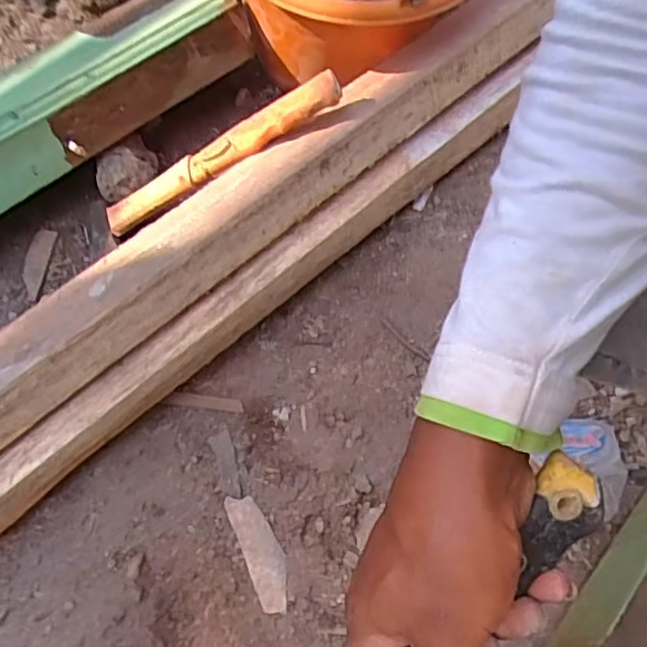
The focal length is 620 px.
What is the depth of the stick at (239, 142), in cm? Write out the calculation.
Edges: (108, 224), (338, 82)
Real span: about 22.3 cm
Span in the image = sqrt((338 - 108)^2 + (224 - 82)^2) = 270 px
Depth = focal length * real span / span in the image = 620 * 22.3 / 270 = 51.2 cm
